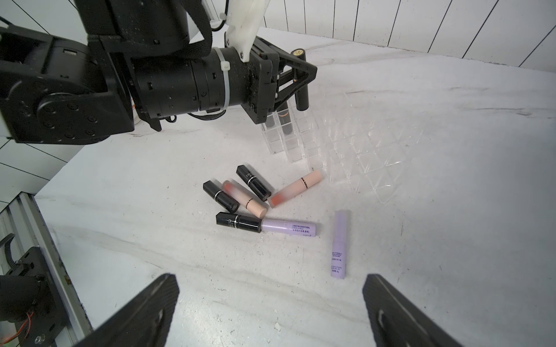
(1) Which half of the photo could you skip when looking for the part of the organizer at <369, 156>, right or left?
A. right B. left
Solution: B. left
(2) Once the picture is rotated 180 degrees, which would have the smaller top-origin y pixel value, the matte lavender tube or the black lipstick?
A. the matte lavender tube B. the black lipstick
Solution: A. the matte lavender tube
